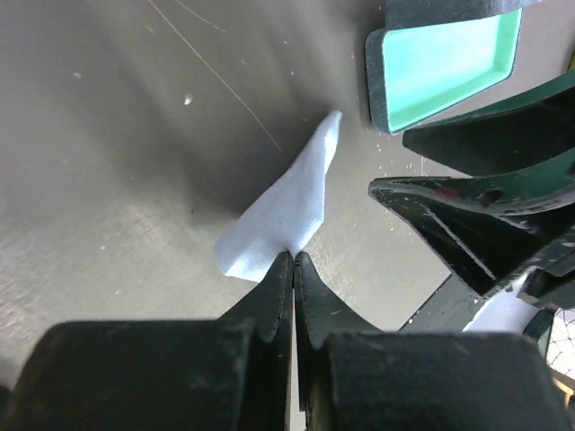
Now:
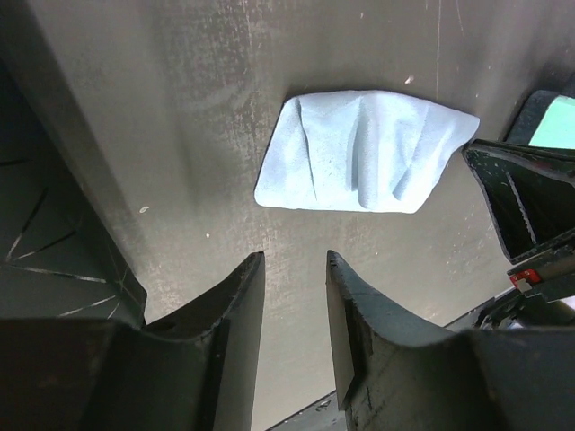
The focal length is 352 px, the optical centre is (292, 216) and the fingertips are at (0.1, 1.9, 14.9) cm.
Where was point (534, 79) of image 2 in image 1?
[360, 23]
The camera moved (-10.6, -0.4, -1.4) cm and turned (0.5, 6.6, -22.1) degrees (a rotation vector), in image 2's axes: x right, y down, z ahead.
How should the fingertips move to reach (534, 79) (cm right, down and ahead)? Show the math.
Match in image 1: (360, 23)
Lens distortion: small
With the camera's turn undone = (360, 23) rotated by (-0.5, -6.6, 22.1) degrees = (384, 63)
Disparity in x = 384 - 534 = -150 px
Pixels from centre = 384 - 292 = 92 px
Depth = (focal length · move right - pixels from centre · move ahead) / disparity = (352 · (-10.6) - 92 · (-1.4)) / (-150) = (-3731.2 - (-128.8)) / (-150) = -3602.4 / (-150) = 24.0 cm
Right of the camera ≈ 16.7 cm
Down from the camera ≈ -9.5 cm
Offset = (right, down, depth) - fingertips = (16.7, -9.5, 24.0) - (0.1, 1.9, 14.9) = (16.6, -11.4, 9.1) cm
If I closed now, would that point be between the fingertips? no
